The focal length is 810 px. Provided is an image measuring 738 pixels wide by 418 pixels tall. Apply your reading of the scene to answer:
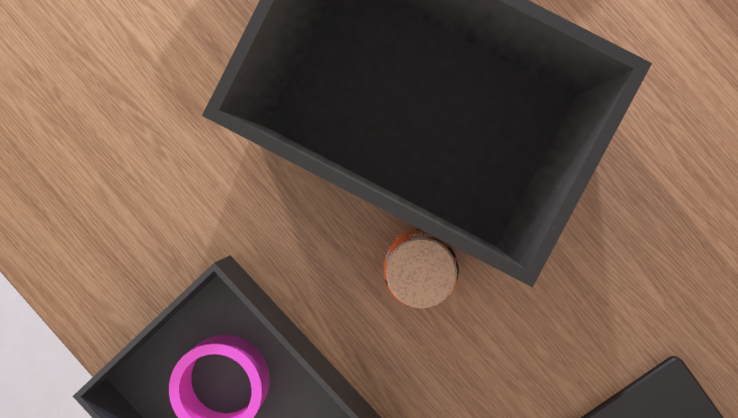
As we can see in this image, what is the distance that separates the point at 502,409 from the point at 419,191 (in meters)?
0.252

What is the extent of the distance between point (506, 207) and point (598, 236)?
103mm

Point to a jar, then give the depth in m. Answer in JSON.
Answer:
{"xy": [420, 269], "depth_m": 0.764}

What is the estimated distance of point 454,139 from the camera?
0.858m

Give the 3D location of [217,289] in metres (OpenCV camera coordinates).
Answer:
(-0.165, 0.088, 0.877)

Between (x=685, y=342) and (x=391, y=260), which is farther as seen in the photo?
(x=685, y=342)

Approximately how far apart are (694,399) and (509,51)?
0.412m

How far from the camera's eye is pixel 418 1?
31.03 inches

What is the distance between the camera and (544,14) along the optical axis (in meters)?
0.636

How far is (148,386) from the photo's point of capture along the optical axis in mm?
884

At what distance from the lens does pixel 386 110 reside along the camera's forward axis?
2.823ft

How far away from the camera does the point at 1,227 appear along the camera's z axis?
888 mm

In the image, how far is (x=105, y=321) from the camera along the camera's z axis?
0.887 m

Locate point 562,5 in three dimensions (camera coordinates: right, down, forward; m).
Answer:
(0.204, -0.214, 0.851)

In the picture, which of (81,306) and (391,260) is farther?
(81,306)

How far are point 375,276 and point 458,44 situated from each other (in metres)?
0.263

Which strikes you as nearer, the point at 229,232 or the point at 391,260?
the point at 391,260

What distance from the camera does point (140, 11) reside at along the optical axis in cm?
87.1
